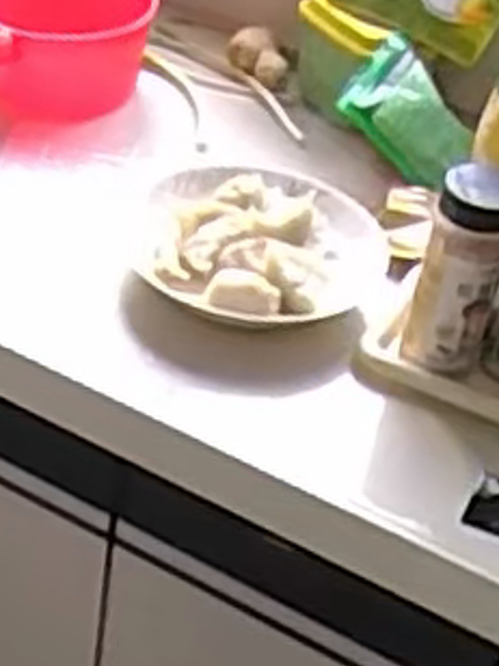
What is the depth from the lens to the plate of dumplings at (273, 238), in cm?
110.1
